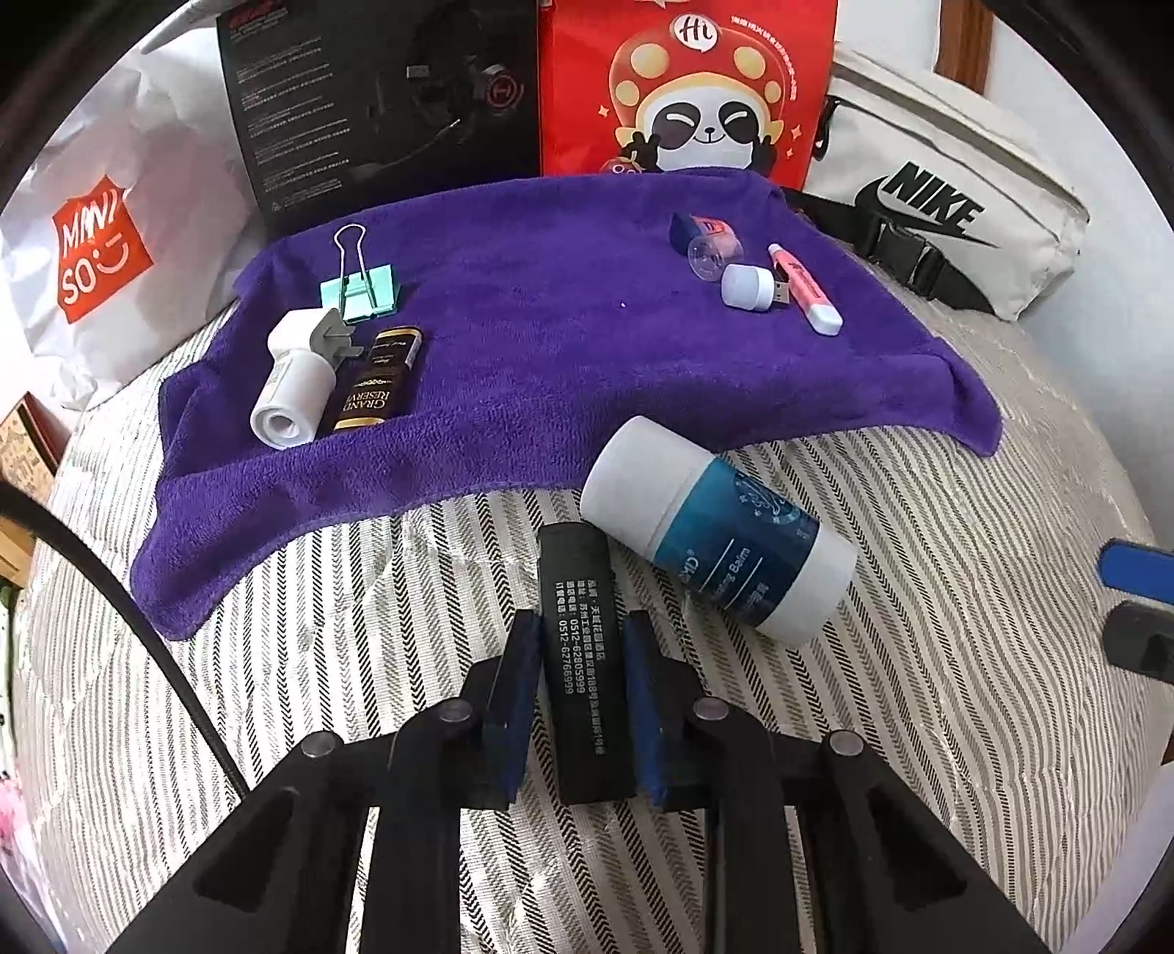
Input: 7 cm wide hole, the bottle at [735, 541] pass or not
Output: Yes.
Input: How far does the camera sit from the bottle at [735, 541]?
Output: 10.6 cm.
